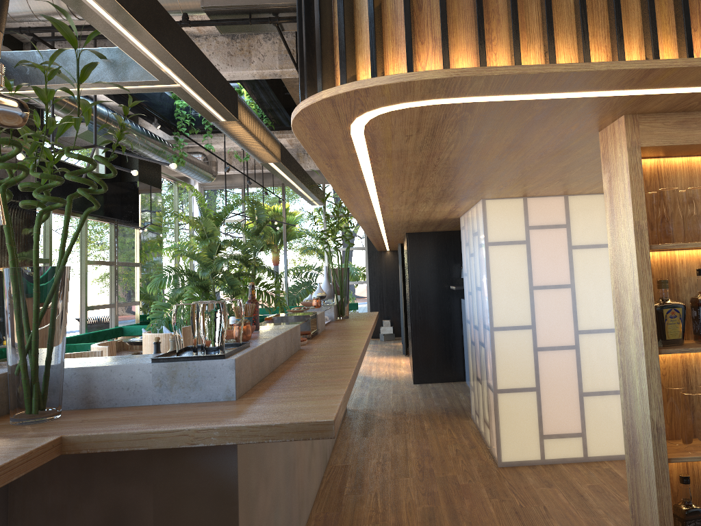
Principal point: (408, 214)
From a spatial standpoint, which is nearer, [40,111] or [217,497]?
[217,497]

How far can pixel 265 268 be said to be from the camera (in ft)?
36.3

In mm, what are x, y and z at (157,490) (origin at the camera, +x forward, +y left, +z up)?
(2205, 910, -999)

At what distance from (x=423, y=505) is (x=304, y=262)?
11.0 metres

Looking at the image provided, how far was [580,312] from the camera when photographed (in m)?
4.68

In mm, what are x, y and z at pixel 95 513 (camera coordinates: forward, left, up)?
(2191, 1127, -1077)

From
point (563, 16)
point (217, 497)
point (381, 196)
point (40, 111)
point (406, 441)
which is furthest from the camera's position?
point (40, 111)

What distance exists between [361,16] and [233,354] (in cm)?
138

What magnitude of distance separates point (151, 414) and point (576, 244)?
3470 millimetres

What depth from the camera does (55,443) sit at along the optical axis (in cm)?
180

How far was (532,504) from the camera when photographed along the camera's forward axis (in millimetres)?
3810

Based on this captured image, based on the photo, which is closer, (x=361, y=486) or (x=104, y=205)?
(x=361, y=486)

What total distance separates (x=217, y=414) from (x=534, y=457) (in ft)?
10.5

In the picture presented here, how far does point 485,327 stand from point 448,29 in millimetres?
3438

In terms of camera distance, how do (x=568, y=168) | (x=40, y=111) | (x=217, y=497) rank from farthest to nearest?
(x=40, y=111) → (x=568, y=168) → (x=217, y=497)

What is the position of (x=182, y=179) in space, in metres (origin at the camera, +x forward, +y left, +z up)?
(13.58, 5.05, 0.79)

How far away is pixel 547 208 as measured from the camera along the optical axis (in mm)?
4748

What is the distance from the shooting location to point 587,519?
3545mm

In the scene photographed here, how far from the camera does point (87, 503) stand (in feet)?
7.20

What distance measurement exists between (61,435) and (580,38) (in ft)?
6.39

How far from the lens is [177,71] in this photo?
7.79 feet

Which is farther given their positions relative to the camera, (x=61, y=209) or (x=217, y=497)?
(x=61, y=209)

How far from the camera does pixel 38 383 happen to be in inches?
79.2
